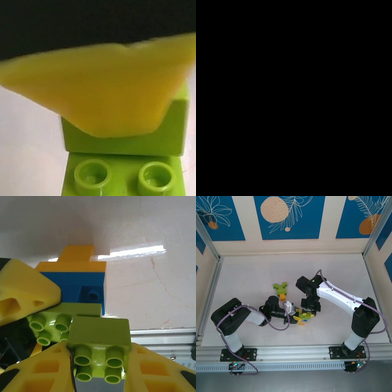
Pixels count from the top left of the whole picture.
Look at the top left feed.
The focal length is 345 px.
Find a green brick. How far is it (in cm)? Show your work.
Pixel: (122, 192)
Endpoints: (66, 163), (181, 162)
Apparent size = sqrt((181 - 66)**2 + (163 - 162)**2) = 115 px
Actual size ~ 3.1 cm
Distance = focal length * actual size / apparent size = 345 * 3.1 / 115 = 9.3 cm
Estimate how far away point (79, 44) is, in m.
0.05
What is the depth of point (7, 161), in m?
0.23
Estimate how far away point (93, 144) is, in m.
0.09
